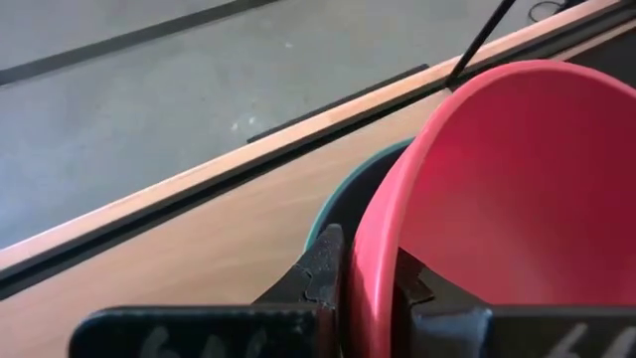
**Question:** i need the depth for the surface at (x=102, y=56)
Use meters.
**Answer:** 1.290 m.

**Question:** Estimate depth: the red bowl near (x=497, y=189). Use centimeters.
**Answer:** 13.1 cm.

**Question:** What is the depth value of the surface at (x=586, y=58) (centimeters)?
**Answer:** 31.5 cm.

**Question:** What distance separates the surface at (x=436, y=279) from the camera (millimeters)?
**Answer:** 68 mm.

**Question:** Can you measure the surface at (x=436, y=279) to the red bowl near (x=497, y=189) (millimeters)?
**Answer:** 81 mm.

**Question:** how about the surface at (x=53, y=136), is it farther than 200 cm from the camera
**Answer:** No.

